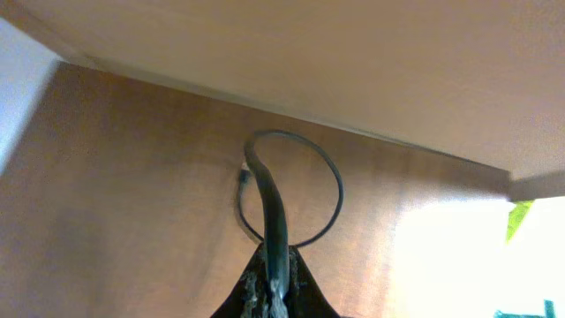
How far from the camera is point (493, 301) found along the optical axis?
37.7cm

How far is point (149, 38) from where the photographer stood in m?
0.380

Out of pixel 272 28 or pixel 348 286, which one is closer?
pixel 272 28

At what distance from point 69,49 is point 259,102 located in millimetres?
378

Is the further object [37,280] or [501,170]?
[37,280]

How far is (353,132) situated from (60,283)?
0.515 m

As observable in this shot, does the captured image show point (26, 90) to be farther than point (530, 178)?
Yes

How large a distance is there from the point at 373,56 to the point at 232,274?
343 millimetres

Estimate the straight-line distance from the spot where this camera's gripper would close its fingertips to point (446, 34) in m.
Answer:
0.227

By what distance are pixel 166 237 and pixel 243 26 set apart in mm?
329

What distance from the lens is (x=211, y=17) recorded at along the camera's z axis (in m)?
0.298

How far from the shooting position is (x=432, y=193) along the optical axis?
41.9cm

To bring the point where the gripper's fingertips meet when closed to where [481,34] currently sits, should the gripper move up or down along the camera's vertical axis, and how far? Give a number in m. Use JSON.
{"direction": "up", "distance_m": 0.128}

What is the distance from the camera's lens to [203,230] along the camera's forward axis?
1.442 feet

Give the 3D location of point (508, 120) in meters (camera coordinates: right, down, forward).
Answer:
(0.241, -0.039, 0.301)

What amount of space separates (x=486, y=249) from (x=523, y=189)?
4.00 inches

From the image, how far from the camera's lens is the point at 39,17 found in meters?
0.434

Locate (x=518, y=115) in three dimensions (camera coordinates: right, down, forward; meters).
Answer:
(0.241, -0.043, 0.287)

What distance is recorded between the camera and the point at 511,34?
0.205 metres

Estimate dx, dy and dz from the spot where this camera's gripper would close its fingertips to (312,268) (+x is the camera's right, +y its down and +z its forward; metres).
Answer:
(0.046, 0.124, 0.315)

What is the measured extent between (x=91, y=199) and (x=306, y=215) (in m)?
0.356

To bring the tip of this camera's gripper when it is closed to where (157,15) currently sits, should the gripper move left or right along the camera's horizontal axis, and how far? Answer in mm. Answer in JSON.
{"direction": "left", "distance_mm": 140}

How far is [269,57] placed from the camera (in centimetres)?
33.5

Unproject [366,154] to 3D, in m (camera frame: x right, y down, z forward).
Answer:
(0.134, -0.006, 0.443)

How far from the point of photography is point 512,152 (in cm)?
35.7

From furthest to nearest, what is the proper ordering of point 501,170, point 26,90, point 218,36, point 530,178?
point 26,90
point 501,170
point 530,178
point 218,36

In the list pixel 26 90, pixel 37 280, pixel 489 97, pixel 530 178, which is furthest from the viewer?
pixel 26 90
